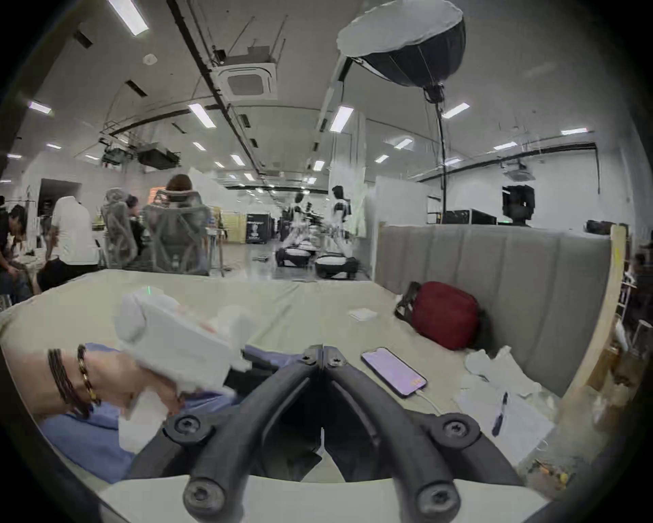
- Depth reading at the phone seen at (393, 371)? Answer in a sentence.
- It's roughly 359mm from the lens.
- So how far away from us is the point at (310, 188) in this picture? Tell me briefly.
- 7525mm.
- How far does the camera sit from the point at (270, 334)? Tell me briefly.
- Estimated at 497mm.
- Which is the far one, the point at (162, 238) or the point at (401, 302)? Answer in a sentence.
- I'd go with the point at (162, 238).
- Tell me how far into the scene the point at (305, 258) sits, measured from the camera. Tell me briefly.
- About 3840mm from the camera.
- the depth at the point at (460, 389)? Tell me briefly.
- 277mm.
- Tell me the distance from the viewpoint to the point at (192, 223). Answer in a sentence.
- I'd say 1105mm.
